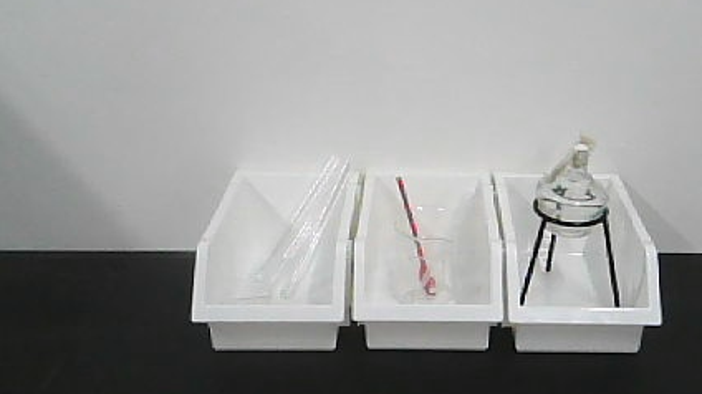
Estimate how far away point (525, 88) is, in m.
0.964
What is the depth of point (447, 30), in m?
0.941
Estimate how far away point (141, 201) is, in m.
1.032
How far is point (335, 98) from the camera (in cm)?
97.2
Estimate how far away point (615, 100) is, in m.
0.971
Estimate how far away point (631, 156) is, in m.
0.996
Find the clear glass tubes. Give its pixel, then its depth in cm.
(308, 232), 100.4 cm
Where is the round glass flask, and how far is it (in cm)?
(570, 197), 90.6 cm
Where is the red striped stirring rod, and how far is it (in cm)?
(429, 282), 96.2 cm
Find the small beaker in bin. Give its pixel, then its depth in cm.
(409, 285), 96.6 cm
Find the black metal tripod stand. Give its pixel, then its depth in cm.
(550, 245), 102.2 cm
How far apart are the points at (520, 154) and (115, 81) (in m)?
0.495
